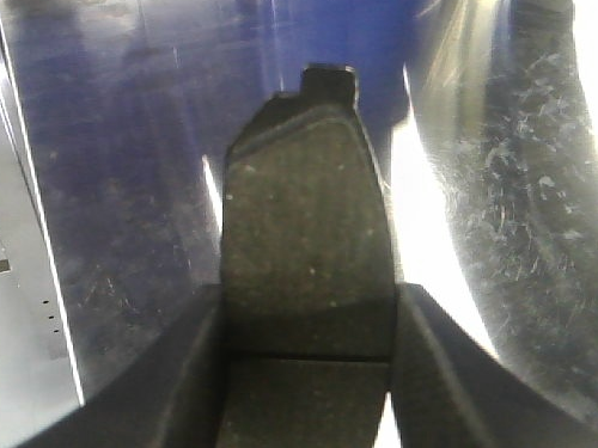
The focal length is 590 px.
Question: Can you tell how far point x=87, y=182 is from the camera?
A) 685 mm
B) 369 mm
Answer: B)

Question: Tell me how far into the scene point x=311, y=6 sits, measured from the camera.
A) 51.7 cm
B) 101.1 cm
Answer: A)

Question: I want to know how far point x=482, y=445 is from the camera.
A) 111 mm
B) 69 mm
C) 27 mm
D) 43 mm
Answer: B)

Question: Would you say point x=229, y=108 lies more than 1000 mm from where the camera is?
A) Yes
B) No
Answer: B)

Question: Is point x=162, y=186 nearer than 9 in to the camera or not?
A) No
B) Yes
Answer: A)

